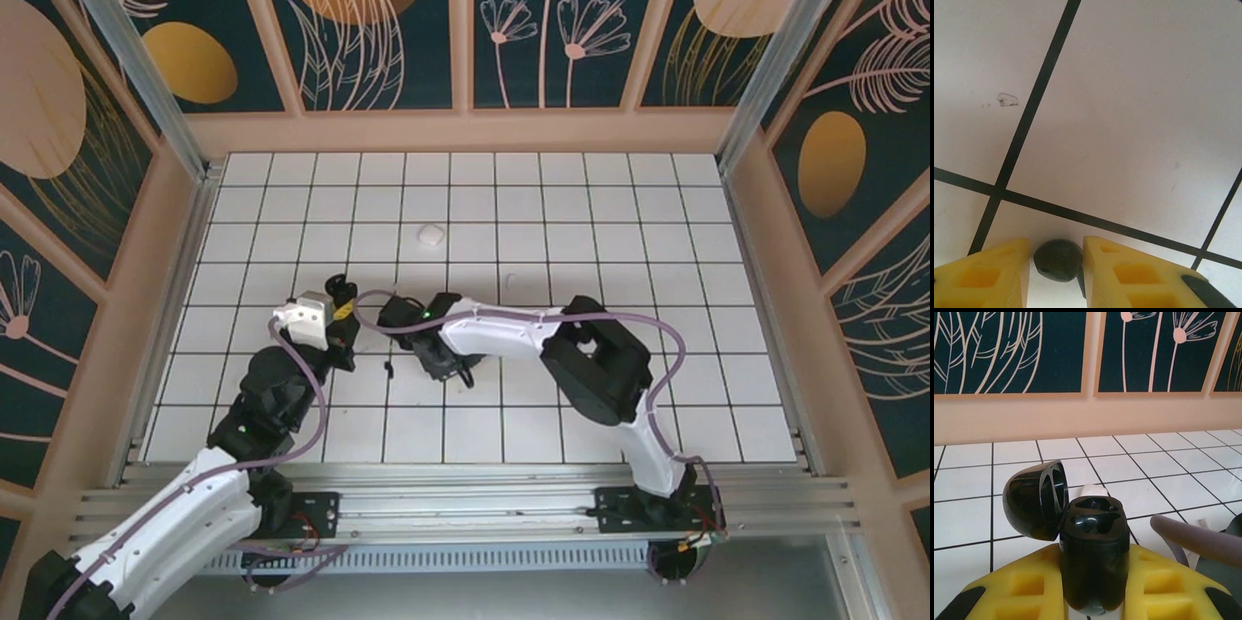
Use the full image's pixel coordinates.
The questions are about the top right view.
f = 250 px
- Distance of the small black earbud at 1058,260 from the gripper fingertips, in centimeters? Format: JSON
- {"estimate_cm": 0.4}
